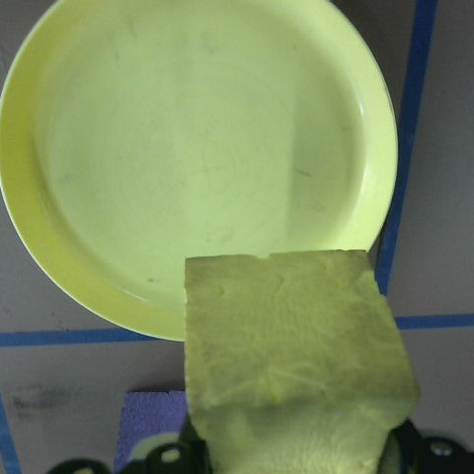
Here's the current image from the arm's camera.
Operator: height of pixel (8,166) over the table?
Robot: Its height is 1.6 cm.
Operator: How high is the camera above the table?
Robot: It's 22.5 cm up.
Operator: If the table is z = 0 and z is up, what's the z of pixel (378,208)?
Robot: It's 1.7 cm up.
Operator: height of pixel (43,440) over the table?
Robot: It's 0.0 cm up.
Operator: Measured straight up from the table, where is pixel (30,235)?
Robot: It's 1.7 cm up.
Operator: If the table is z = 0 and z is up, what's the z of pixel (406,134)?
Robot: It's 0.0 cm up.
